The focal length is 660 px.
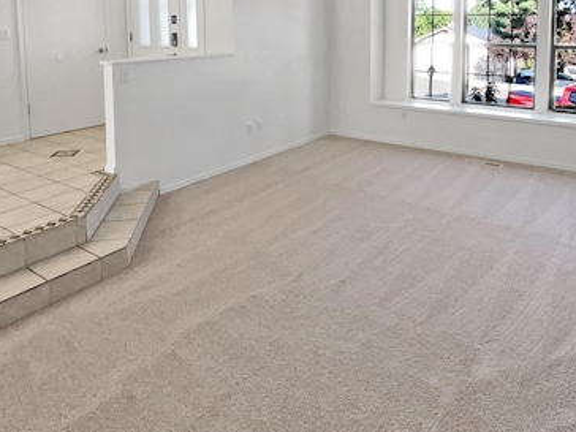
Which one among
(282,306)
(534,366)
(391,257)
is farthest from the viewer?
(391,257)

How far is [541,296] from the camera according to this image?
373 cm

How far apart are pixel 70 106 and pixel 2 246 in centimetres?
401

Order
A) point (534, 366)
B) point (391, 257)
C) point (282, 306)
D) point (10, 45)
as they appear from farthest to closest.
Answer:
point (10, 45)
point (391, 257)
point (282, 306)
point (534, 366)

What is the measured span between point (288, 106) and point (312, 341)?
499 cm

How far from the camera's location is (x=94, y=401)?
268 cm

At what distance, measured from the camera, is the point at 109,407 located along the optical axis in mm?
2636

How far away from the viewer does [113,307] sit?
11.8 feet

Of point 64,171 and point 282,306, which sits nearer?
point 282,306

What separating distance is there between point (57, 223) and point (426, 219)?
9.02 ft

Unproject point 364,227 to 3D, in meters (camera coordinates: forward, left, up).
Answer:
(4.99, -0.58, -0.09)

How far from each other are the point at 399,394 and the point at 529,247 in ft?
7.30

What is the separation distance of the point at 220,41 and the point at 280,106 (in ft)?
3.88

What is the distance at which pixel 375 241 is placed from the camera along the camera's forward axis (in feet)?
15.3

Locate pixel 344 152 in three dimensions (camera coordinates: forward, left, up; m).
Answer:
(7.70, -0.65, 0.72)

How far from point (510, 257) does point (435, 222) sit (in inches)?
33.4

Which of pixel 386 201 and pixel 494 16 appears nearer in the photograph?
pixel 386 201

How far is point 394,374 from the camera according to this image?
290cm

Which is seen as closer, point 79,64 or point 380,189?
point 380,189

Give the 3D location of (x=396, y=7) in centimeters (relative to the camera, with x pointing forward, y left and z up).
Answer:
(814, -130, 250)

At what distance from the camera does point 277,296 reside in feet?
12.2

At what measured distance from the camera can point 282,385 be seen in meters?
2.81

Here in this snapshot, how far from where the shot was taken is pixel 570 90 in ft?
23.4
